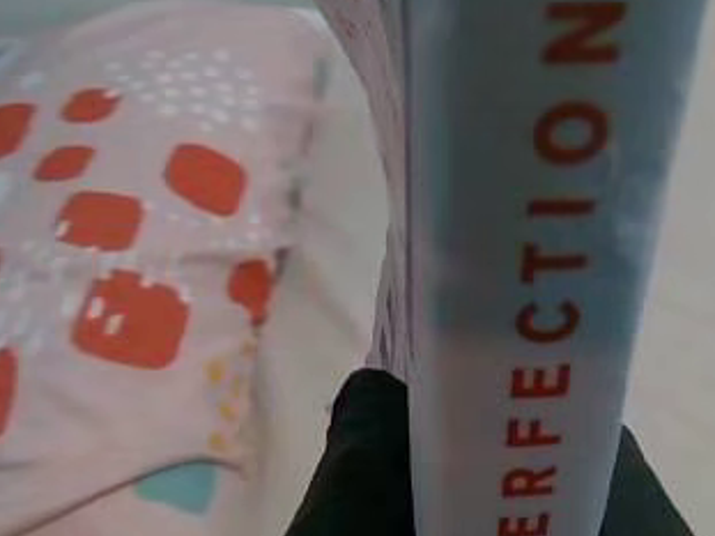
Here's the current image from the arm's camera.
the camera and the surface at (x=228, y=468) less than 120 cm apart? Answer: Yes.
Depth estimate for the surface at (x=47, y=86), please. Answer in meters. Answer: ~0.742 m.
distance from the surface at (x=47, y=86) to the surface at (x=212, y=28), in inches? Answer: ~6.0 in.
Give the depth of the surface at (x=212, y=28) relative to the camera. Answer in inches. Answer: ~32.0 in.
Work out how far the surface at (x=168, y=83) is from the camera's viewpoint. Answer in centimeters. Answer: ~73.5 cm.
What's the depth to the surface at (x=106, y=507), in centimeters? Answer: ~47.7 cm.
